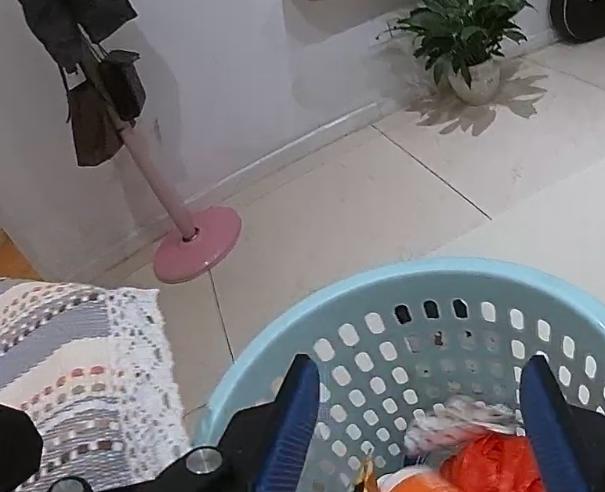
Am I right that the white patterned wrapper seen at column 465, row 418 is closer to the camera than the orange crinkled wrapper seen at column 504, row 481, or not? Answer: no
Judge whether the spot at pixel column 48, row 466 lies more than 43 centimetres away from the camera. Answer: no
